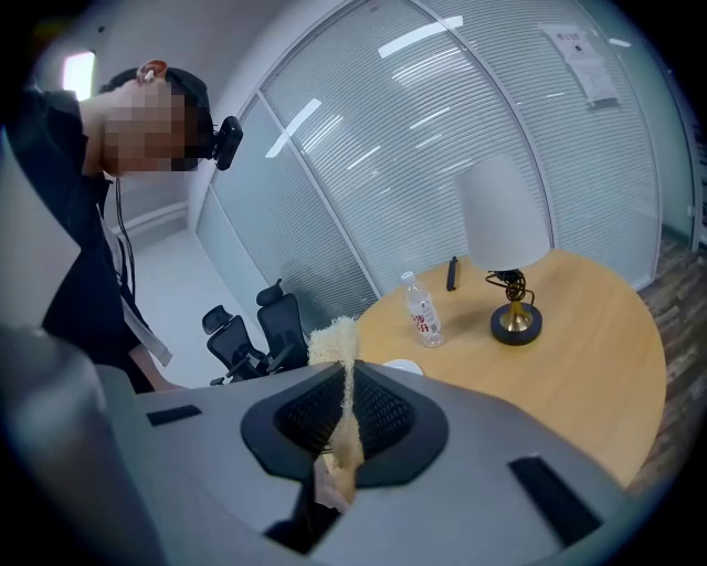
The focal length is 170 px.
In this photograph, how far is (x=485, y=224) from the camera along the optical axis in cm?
21.9

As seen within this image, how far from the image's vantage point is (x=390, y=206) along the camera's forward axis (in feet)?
2.704

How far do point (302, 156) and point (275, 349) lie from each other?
59.37 inches

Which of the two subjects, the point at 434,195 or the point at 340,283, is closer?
the point at 434,195

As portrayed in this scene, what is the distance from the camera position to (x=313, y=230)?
1.115 m

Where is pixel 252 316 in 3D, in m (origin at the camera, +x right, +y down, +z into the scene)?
(-1.497, 0.542, 2.256)

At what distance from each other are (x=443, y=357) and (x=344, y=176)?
0.955m

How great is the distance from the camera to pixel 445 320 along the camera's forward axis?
48.9cm

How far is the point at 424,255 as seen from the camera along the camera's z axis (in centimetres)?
87.3

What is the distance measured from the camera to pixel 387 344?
550 millimetres

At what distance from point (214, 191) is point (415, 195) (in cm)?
192.6

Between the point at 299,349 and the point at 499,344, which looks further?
the point at 299,349

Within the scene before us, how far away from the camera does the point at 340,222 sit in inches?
38.97

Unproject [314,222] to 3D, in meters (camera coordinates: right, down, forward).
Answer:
(-0.256, -0.393, 1.079)

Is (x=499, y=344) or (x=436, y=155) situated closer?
(x=499, y=344)

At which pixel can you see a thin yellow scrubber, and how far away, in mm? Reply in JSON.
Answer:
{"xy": [335, 338], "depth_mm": 114}

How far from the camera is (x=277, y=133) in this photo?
0.836m

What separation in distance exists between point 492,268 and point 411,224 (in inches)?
25.61
